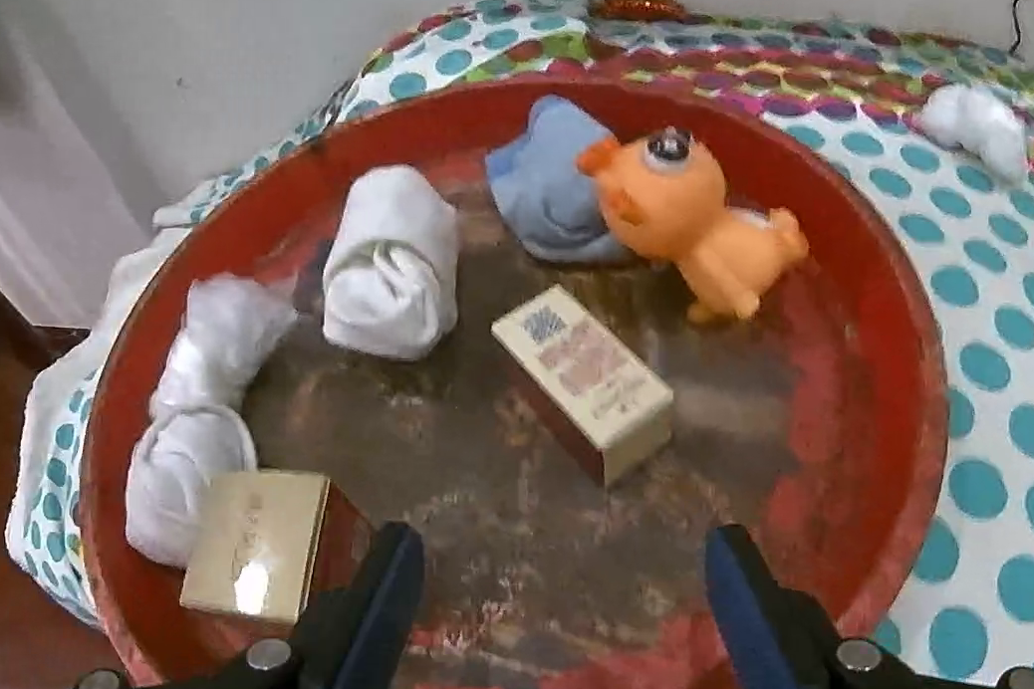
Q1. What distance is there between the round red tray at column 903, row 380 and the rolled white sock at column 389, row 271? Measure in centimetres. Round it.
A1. 18 centimetres

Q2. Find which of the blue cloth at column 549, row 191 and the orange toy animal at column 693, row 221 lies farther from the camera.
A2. the blue cloth

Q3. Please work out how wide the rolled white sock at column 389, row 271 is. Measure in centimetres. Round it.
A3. 5 centimetres

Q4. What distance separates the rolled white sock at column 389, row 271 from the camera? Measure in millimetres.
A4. 209 millimetres

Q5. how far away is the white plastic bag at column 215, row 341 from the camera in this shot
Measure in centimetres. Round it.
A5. 21 centimetres

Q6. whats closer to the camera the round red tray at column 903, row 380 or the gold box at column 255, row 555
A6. the gold box

